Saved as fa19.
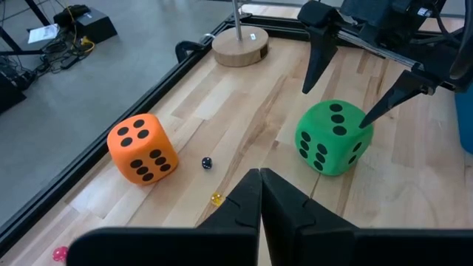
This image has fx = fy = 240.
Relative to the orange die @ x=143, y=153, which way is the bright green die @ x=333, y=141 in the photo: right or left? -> right
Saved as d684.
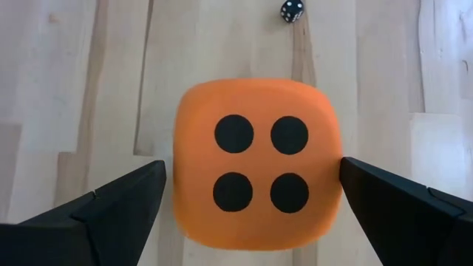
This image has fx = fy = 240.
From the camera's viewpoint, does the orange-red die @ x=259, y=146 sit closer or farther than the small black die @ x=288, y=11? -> closer
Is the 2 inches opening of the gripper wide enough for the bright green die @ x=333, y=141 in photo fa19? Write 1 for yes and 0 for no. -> 0
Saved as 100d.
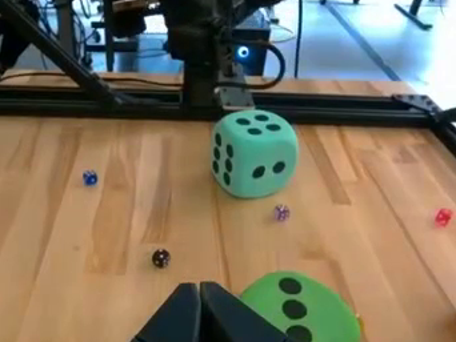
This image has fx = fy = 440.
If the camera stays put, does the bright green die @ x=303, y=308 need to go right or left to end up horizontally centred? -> left
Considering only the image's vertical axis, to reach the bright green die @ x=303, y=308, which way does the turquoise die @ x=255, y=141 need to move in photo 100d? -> down
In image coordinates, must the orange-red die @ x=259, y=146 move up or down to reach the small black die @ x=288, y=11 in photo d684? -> up
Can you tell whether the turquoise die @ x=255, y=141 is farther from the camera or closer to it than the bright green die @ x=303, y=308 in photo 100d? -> farther
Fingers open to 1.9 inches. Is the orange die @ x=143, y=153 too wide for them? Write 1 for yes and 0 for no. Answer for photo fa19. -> 1
